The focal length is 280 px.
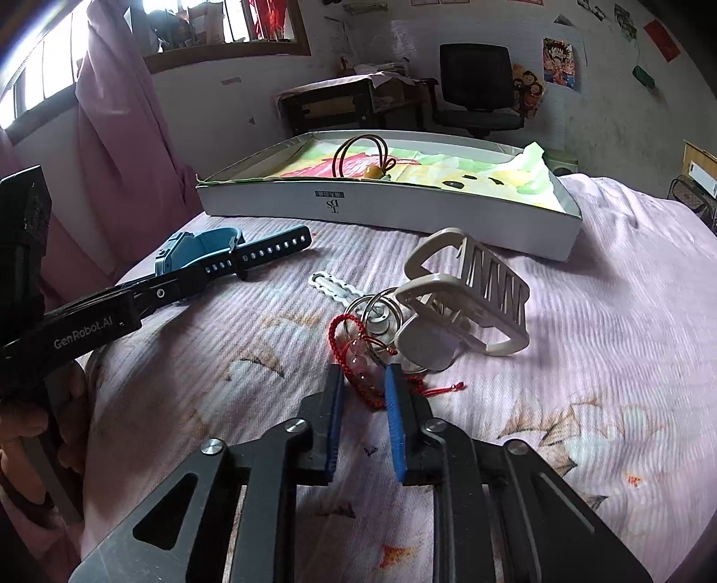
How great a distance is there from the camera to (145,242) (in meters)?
0.477

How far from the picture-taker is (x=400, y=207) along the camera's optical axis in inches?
7.05

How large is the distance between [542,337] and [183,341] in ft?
0.610

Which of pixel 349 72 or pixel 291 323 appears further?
pixel 349 72

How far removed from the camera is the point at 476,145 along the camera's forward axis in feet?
1.065

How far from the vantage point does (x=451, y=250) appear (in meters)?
0.176

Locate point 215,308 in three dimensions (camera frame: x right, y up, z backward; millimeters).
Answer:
(-82, -3, -142)

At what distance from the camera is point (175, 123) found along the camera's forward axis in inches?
21.08

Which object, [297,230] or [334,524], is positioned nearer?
[334,524]

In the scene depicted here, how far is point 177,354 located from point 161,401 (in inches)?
1.08

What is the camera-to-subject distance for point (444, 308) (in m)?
0.118

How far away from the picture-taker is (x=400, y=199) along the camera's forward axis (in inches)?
6.87

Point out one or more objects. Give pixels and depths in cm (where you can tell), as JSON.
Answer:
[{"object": "brown cord necklace", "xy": [363, 156]}, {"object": "pink curtain", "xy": [117, 134]}, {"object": "red beaded bracelet", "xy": [359, 354]}, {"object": "white link strip", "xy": [331, 282], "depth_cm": 15.9}]

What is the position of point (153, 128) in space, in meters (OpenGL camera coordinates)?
(-0.481, 0.406, -0.407)

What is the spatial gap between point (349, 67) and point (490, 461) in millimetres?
1765

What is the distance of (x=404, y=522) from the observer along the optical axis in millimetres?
70

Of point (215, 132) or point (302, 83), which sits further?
point (302, 83)

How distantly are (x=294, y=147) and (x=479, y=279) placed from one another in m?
0.391
